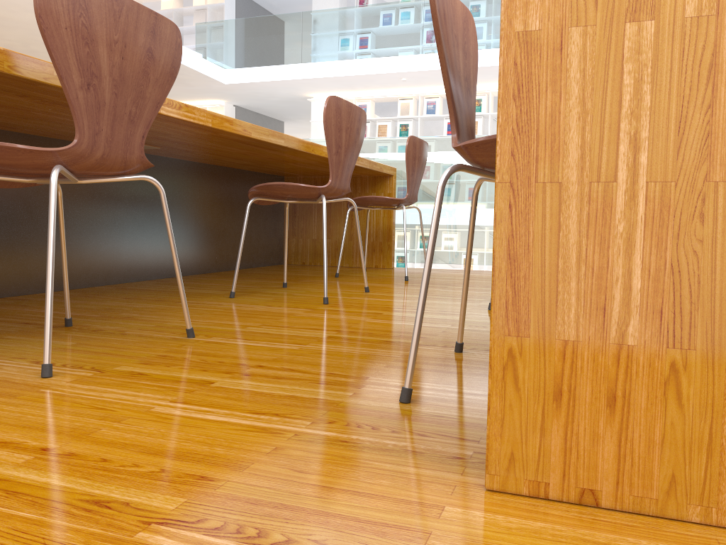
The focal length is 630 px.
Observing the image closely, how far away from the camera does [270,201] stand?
2398 millimetres

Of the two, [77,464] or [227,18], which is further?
[227,18]

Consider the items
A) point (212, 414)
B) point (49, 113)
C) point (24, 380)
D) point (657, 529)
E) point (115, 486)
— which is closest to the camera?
point (657, 529)

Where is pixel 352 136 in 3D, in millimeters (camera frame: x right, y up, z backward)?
(-39, 486, -2253)

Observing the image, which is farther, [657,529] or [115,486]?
[115,486]

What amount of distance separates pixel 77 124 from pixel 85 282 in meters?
1.45

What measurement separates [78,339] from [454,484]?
105cm

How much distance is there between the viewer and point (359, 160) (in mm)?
3182

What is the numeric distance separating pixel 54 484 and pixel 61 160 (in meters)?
0.71

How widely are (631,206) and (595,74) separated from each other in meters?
0.13

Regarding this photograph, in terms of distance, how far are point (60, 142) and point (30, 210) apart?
0.29 metres

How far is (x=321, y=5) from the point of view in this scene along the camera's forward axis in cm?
1019

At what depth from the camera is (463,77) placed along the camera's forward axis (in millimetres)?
1146

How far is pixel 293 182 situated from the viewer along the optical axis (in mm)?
3966

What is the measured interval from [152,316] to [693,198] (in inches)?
59.4

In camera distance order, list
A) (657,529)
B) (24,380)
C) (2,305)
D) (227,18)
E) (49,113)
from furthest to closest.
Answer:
(227,18)
(2,305)
(49,113)
(24,380)
(657,529)

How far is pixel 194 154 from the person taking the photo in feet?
9.00

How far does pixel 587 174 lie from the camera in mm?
587

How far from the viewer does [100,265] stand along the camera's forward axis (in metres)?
2.52

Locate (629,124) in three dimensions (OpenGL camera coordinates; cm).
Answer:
(24, 13, -57)

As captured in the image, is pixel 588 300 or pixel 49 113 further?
pixel 49 113

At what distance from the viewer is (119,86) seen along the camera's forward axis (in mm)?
1217

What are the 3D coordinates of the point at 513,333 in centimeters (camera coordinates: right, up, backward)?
(15, -6, -62)
